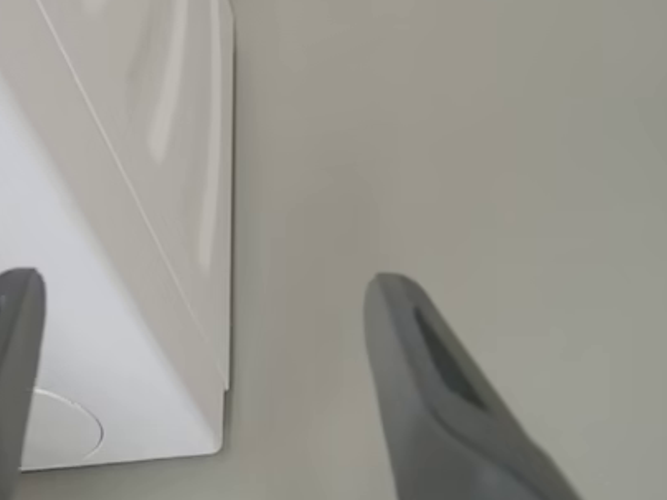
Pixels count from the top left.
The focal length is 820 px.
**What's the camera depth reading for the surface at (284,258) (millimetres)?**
The surface at (284,258) sits about 550 mm away.

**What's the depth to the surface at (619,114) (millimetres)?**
Estimated at 572 mm.

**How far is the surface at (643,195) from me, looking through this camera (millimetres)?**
Depth: 532 mm.

